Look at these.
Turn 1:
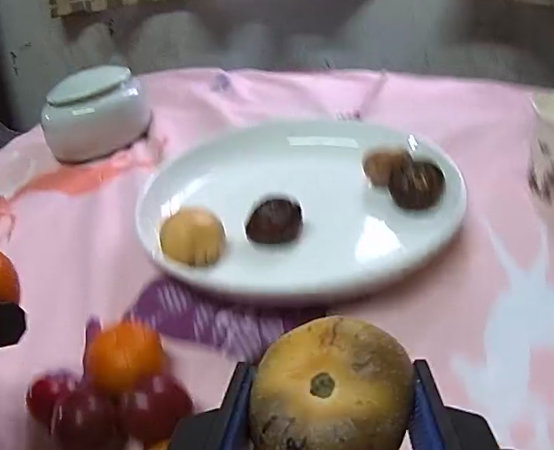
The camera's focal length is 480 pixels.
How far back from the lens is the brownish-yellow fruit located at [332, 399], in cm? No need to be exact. 10
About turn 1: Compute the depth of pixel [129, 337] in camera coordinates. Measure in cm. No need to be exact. 25
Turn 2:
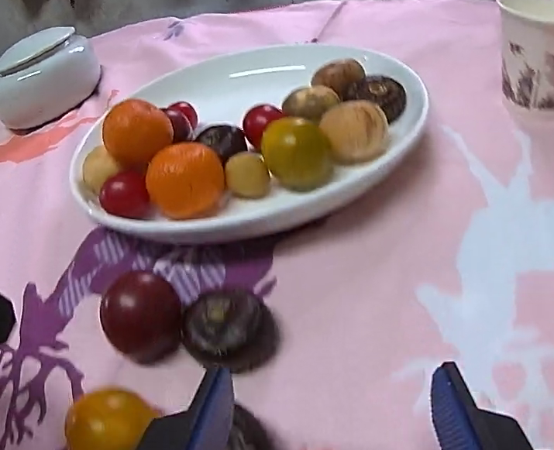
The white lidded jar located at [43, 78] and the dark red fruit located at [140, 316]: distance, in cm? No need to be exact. 37
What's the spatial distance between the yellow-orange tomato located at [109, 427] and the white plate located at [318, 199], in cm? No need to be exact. 14
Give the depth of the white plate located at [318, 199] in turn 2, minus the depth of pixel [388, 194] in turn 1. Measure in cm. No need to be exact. -16
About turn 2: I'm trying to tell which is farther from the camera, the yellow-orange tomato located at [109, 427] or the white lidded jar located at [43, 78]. white lidded jar
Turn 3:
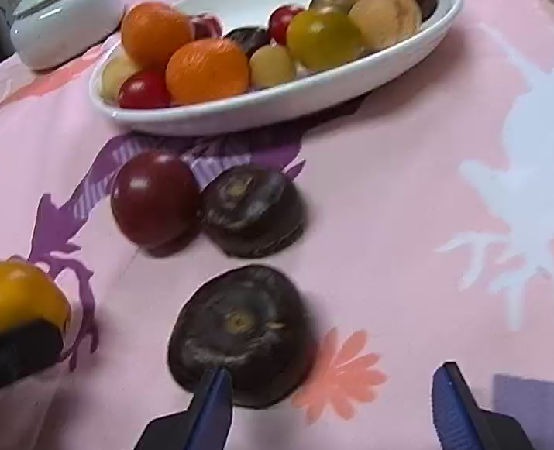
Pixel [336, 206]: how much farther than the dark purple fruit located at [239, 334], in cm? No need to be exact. 6
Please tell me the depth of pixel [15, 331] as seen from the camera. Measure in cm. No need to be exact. 14
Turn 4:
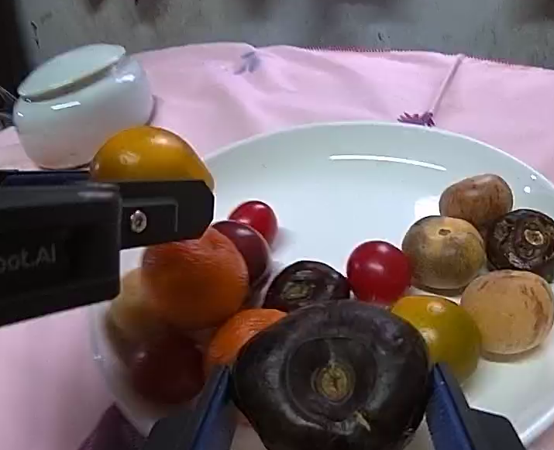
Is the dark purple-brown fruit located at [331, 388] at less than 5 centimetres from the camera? no
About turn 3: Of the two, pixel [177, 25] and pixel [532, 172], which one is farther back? pixel [177, 25]
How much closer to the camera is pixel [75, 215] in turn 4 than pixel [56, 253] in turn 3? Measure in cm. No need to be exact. 15
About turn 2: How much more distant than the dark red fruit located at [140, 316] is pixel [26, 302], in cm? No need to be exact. 6
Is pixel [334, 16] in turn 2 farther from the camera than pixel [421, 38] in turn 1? no
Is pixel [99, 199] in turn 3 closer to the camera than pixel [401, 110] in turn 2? yes
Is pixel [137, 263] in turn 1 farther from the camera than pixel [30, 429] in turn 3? yes
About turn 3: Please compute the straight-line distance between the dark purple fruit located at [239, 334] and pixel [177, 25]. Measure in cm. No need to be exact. 19
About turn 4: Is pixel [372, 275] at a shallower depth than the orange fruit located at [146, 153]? no
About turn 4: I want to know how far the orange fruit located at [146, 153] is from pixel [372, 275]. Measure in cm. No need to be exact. 12
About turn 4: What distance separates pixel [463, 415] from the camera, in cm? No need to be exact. 9
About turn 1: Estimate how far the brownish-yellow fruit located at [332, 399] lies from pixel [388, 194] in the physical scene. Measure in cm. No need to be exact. 31
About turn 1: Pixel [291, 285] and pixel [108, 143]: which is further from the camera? pixel [108, 143]
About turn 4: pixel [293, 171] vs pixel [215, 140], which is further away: pixel [215, 140]
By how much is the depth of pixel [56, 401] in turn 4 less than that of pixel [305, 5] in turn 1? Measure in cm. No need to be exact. 84
